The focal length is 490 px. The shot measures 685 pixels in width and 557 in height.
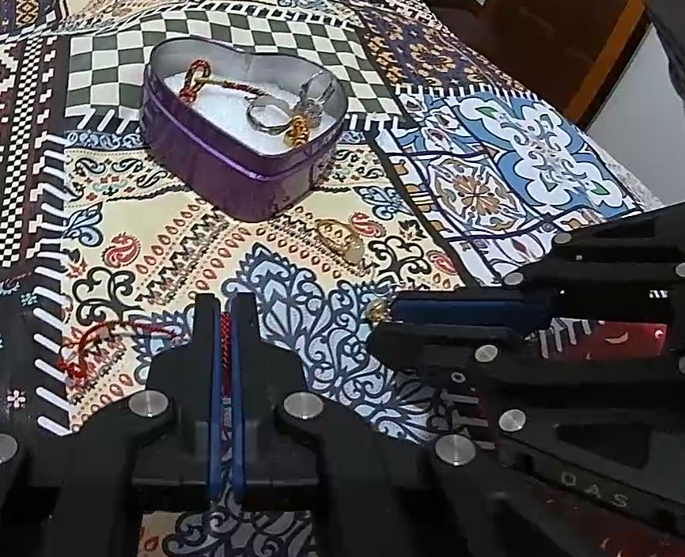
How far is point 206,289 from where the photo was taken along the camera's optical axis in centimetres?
17.4

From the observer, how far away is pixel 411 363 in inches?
6.23

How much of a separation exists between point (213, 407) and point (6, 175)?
0.167 metres

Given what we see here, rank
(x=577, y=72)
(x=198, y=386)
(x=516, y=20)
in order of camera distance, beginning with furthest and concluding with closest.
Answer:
(x=516, y=20), (x=577, y=72), (x=198, y=386)

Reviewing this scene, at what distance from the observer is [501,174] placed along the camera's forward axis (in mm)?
287

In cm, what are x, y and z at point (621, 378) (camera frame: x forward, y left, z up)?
(10.6, -7.1, -2.8)

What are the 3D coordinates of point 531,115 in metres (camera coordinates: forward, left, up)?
(0.356, -0.158, 0.121)

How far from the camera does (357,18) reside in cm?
34.2

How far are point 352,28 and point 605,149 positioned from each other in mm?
1117

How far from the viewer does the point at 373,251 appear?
0.211m

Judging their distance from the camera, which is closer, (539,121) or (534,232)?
(534,232)

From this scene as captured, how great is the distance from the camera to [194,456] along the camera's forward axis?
7.4 cm

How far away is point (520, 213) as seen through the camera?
0.873 ft

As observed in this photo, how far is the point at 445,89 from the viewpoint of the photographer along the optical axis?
340 millimetres

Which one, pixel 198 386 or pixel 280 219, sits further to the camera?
pixel 280 219

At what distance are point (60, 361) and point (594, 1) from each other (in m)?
2.024

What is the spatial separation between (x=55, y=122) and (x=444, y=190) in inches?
8.06

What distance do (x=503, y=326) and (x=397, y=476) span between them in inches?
3.33

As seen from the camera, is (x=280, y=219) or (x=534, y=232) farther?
(x=534, y=232)

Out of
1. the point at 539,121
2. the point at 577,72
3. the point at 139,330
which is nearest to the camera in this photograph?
the point at 139,330

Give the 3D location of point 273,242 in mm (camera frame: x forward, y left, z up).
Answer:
(194, 28, 14)

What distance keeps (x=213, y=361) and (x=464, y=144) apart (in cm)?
25.0

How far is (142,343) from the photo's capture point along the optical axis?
0.158m
